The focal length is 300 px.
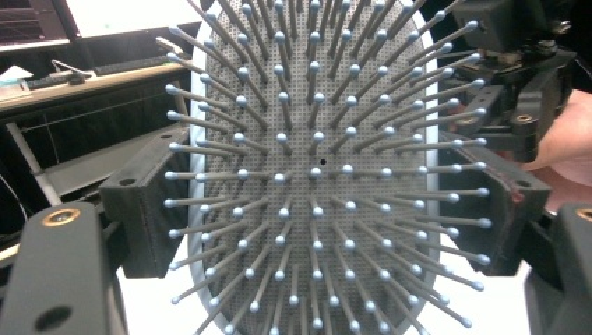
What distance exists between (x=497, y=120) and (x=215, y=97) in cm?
14.6

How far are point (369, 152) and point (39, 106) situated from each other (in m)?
1.127

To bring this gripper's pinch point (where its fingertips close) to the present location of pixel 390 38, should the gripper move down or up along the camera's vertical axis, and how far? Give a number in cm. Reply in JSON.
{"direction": "up", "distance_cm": 3.2}

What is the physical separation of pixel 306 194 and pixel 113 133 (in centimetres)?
191.8

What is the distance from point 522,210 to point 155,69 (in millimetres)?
1469

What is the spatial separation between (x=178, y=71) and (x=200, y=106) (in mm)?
1281

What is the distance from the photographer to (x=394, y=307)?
0.292 ft

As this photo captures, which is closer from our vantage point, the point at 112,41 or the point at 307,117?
the point at 307,117

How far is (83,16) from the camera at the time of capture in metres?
1.352

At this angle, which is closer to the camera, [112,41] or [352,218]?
[352,218]

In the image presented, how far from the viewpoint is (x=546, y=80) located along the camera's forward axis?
0.158 m

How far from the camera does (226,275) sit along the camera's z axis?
0.086m

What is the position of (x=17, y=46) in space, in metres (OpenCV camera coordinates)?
(-1.123, -0.488, 1.214)

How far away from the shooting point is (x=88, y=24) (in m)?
1.374

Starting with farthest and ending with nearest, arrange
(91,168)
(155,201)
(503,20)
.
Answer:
(91,168) → (503,20) → (155,201)

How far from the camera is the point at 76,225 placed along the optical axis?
0.207ft

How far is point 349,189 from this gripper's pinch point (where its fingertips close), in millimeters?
26

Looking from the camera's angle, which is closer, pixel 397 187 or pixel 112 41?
pixel 397 187

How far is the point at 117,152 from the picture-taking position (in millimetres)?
1630

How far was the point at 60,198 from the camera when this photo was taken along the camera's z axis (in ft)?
4.817

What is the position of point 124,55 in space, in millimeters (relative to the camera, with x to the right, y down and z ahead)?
(-953, -627, 1672)

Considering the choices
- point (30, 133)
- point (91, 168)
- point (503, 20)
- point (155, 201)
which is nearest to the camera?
point (155, 201)

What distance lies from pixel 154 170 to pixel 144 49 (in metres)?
1.946

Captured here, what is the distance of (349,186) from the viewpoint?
0.086 m

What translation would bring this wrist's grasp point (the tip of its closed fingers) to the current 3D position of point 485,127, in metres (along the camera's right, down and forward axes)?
(0.090, -0.016, 0.044)

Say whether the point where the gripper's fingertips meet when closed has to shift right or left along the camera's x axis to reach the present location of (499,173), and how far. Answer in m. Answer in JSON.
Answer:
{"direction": "right", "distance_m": 0.049}

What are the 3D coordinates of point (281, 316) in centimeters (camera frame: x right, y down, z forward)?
(-0.4, 4.1, 8.3)
